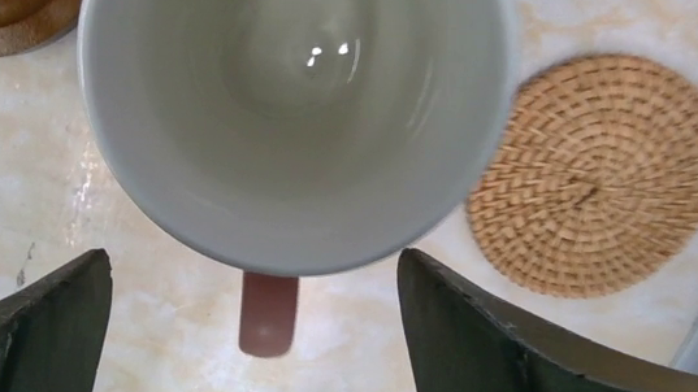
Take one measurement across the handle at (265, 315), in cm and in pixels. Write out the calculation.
True size: about 1.3 cm
Opposite edges: (241, 313), (295, 318)
Size in pixels = sqrt((295 - 241)^2 + (318 - 313)^2) = 54 px
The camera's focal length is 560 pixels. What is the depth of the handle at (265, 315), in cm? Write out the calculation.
Distance = focal length * true size / size in pixels = 560 * 1.3 / 54 = 13.5 cm
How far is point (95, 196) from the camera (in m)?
0.228
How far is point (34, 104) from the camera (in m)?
0.218
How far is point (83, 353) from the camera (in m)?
0.124
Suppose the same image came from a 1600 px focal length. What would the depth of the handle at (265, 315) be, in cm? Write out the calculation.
Distance = focal length * true size / size in pixels = 1600 * 1.3 / 54 = 38.5 cm
